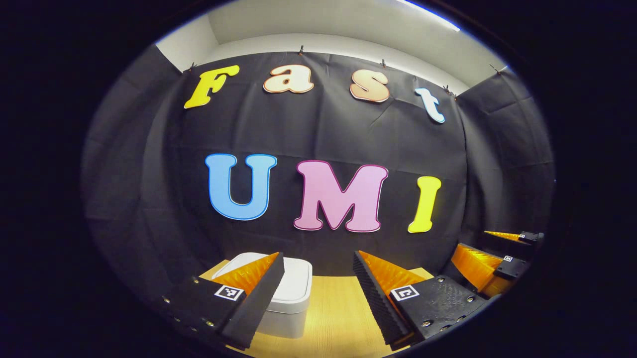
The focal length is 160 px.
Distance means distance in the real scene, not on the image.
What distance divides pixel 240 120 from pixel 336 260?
32.75 inches

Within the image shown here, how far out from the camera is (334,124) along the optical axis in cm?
61.1

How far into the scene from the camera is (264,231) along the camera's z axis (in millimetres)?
638

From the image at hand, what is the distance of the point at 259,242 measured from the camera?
64.3cm

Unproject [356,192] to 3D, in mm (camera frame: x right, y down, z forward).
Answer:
(148, 44, 611)

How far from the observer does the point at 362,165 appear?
24.12 inches

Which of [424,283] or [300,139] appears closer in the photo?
[424,283]

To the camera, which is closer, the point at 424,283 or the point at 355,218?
the point at 424,283

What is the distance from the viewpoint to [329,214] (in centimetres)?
61.9

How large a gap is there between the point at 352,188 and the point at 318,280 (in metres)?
0.529

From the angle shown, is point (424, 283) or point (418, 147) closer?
point (424, 283)

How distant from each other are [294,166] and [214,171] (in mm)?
363

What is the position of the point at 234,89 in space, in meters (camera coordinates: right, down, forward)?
(-0.427, -0.536, 0.584)

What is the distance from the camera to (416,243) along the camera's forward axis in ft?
2.065

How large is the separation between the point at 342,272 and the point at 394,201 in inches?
17.93

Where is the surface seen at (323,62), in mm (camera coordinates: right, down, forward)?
(22, -715, 607)

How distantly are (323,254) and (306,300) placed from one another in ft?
1.405

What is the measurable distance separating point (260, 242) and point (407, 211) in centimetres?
68.1

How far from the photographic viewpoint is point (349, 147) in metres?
0.614

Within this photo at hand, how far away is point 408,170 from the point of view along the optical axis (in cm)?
61.5

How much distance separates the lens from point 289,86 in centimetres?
60.3
